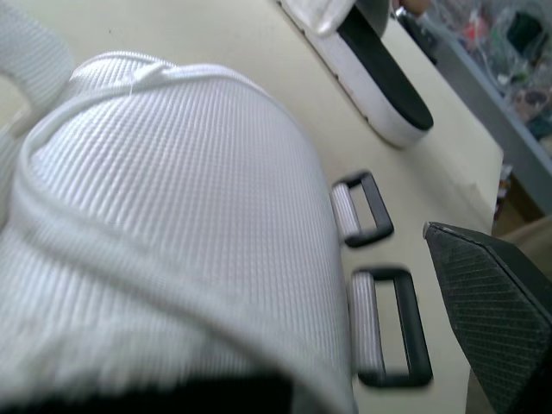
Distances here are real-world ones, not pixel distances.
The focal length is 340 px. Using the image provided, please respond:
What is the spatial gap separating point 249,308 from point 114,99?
0.201ft

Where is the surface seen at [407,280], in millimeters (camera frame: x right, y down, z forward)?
(40, 23, 104)

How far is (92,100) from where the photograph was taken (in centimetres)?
8.2

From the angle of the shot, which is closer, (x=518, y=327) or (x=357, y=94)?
(x=518, y=327)

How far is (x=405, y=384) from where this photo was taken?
8.5 centimetres

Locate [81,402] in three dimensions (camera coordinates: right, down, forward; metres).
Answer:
(-0.032, 0.032, 0.054)

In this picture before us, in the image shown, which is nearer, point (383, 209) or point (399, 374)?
point (399, 374)

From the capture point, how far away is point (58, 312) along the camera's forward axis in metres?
0.065

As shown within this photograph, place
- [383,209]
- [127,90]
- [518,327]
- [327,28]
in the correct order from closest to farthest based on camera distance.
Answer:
[518,327] < [127,90] < [383,209] < [327,28]

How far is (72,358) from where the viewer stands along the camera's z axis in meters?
0.061

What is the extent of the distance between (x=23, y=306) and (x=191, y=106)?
6.2 cm

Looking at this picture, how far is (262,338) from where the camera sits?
0.247 ft

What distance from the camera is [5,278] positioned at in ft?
0.231

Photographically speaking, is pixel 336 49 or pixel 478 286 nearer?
pixel 478 286

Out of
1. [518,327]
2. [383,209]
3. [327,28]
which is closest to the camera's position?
[518,327]

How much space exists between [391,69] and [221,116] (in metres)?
0.269

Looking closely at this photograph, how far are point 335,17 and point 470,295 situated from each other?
26.7 centimetres

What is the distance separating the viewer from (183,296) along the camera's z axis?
0.243 ft

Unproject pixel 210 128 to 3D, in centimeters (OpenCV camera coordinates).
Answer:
(-1.8, -2.1, 9.2)

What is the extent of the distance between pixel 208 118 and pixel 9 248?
0.057m

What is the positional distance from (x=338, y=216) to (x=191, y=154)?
0.063 meters

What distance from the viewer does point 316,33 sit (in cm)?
29.1

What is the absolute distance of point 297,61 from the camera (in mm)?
277
